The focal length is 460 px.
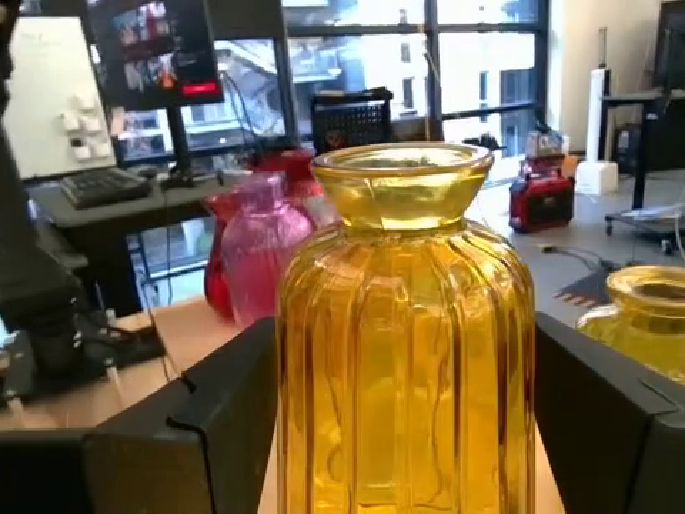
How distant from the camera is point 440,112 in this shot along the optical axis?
401.7 centimetres

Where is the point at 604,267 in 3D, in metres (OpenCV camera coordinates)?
(1.605, 0.066, 2.780)

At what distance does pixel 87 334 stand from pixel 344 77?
350.5 centimetres

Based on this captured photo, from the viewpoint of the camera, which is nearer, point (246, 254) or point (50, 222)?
point (246, 254)

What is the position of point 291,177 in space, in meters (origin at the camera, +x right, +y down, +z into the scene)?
(-0.043, -0.068, 0.401)

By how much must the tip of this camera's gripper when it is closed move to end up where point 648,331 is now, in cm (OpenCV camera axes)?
(9.1, 0.7, 4.6)

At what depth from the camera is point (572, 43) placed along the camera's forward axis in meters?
4.044

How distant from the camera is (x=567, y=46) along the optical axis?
13.365ft

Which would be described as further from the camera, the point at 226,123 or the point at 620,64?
the point at 620,64

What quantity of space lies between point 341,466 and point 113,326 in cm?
75.3

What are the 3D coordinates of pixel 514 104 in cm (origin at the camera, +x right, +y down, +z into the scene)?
(162.9, -143.8, 432.5)

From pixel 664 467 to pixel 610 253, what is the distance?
334.6 centimetres

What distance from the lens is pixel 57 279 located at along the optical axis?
1.838ft

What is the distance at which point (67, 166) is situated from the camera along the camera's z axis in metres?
2.802

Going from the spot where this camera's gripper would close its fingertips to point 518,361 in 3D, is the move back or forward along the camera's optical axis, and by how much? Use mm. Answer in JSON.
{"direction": "back", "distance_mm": 24}

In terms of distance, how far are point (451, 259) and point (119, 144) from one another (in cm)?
323.2

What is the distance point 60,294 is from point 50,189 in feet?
2.377

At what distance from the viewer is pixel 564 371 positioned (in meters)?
0.083

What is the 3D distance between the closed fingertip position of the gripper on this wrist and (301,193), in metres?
0.303

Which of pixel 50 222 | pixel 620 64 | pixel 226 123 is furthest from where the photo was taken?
pixel 620 64

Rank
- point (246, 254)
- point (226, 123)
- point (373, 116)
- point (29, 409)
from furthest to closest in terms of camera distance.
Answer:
point (226, 123) → point (373, 116) → point (29, 409) → point (246, 254)

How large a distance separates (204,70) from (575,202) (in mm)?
3515

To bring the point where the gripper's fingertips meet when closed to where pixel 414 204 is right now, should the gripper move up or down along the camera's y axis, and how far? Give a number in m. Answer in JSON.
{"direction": "up", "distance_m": 0.028}

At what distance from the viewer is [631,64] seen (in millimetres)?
3826

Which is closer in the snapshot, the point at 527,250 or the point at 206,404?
the point at 206,404

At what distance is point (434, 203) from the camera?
8.2 cm

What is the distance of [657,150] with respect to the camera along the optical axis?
3.254 m
